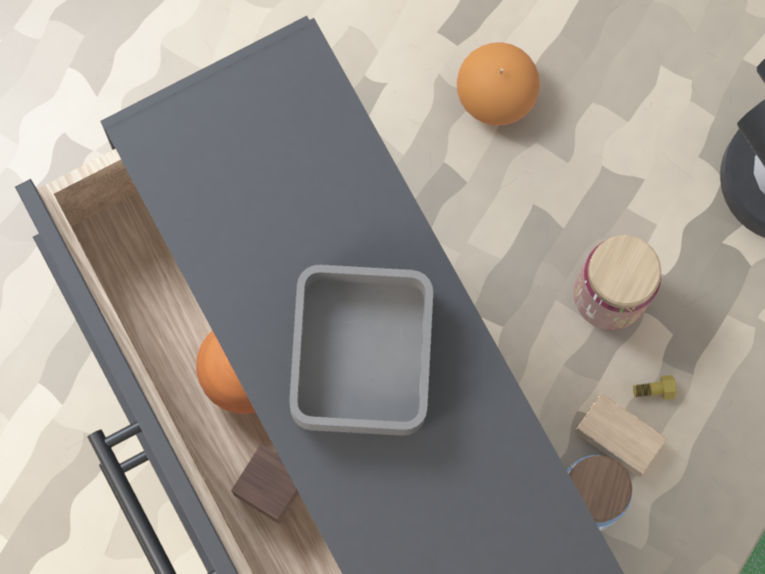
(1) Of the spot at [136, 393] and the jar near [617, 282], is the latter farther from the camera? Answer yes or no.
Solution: Yes
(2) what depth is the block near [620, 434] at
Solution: 6.2 ft
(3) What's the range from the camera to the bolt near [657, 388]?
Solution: 6.2 ft
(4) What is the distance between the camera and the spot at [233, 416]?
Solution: 4.9 ft
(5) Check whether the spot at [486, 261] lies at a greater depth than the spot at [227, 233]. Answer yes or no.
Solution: Yes
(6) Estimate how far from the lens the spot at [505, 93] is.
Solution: 6.2 ft
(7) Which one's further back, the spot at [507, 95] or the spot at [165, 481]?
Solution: The spot at [507, 95]
